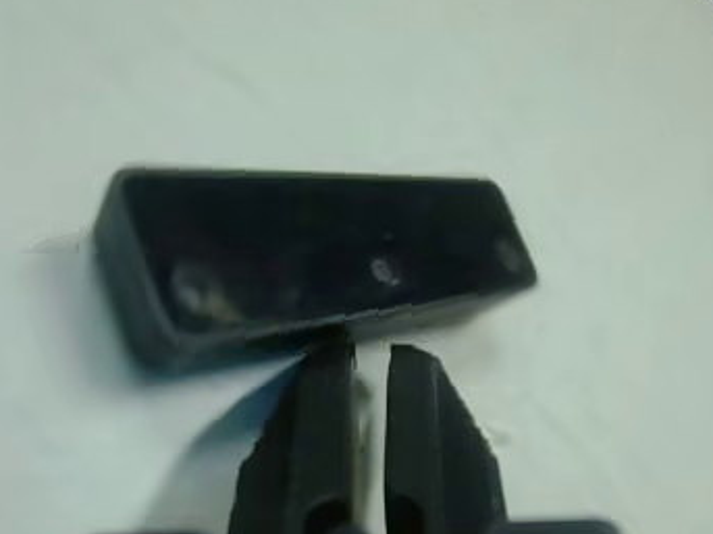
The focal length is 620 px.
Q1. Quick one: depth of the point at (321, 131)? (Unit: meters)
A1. About 0.143 meters from the camera.

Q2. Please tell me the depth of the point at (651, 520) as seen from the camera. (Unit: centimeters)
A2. It's about 15.3 centimeters away.

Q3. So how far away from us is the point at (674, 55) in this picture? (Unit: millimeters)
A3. The depth is 322 millimeters.

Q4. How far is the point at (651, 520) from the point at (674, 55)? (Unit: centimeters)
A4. 25.0 centimeters or so.

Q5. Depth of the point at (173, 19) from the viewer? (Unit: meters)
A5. Estimated at 0.132 meters.

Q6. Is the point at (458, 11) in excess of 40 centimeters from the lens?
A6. no

